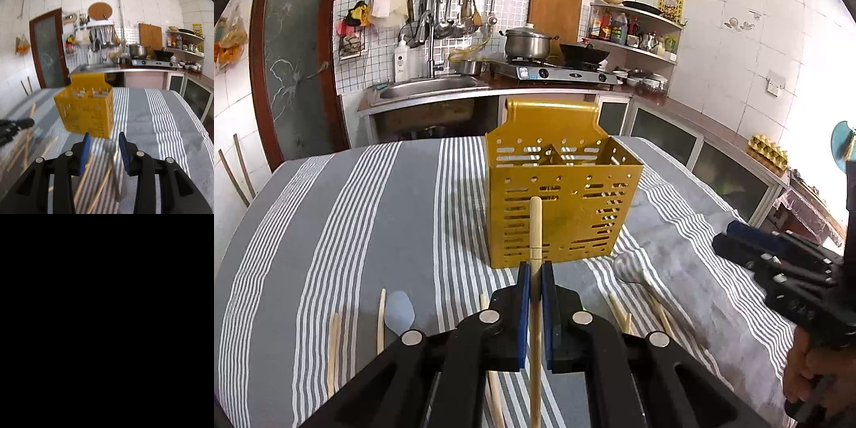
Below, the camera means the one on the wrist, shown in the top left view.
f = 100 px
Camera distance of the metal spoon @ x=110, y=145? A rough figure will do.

23 cm.

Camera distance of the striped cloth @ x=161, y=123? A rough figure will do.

28 cm.

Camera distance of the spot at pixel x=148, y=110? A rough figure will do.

35 cm.

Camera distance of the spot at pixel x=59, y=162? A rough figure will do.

6 cm.

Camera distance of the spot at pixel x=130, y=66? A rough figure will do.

106 cm.

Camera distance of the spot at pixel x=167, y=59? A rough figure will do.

108 cm.

